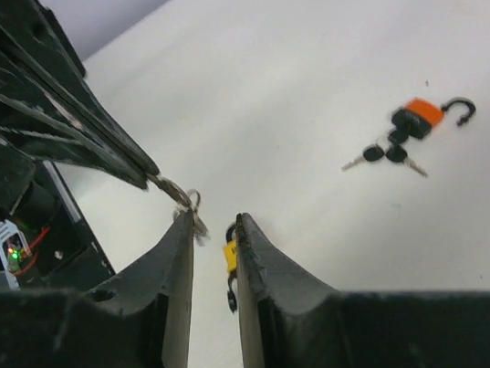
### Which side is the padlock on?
Right.

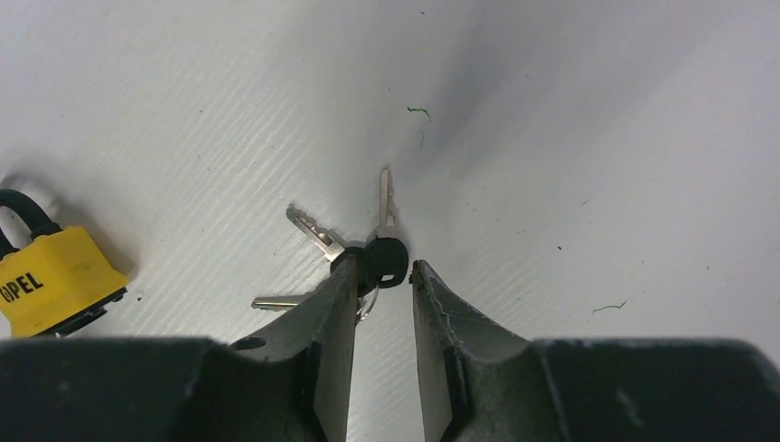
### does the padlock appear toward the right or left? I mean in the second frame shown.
Left.

